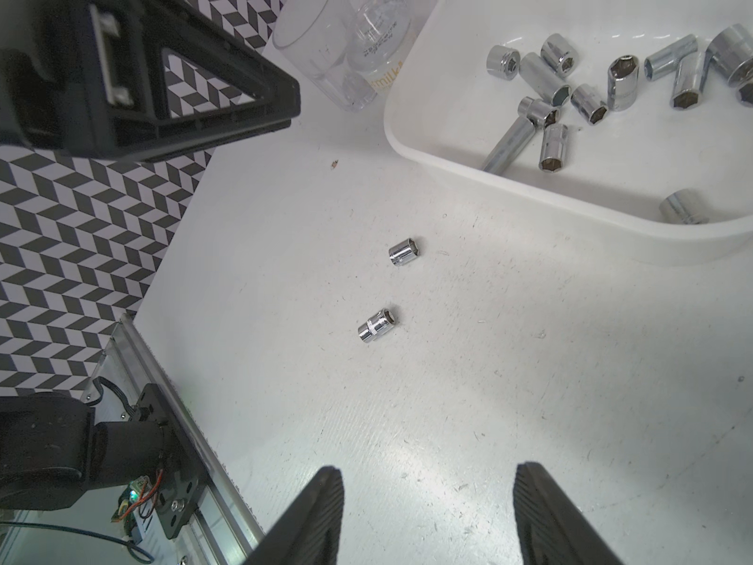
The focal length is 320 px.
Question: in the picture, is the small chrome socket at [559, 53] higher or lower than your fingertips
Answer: higher

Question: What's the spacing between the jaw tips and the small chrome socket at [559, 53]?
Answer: 27.7 centimeters

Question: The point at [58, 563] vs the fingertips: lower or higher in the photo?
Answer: lower

